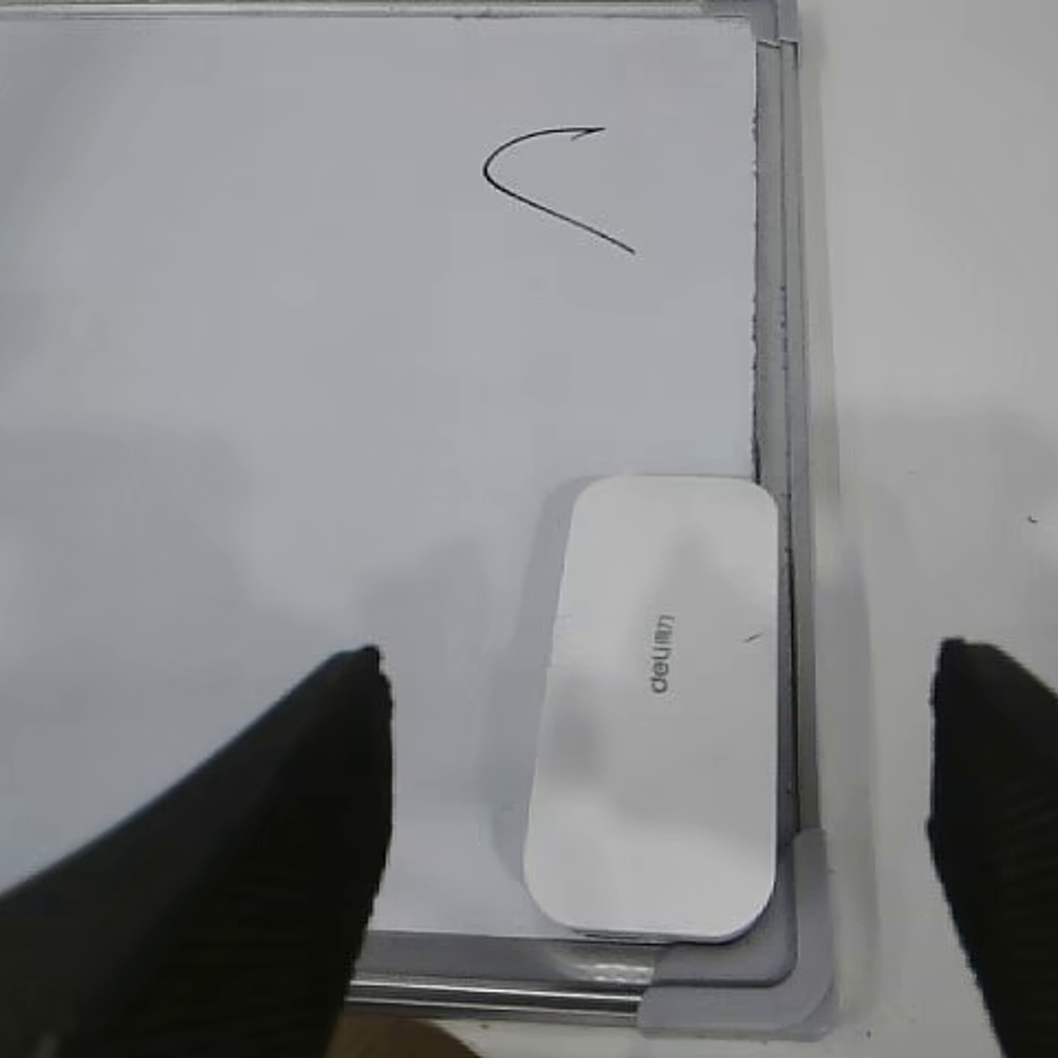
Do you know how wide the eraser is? Approximately 6.1cm.
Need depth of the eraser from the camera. Approximately 27.9cm.
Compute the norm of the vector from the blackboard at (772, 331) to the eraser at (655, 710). Approximately 17.3cm.
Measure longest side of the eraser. Approximately 13.0cm.
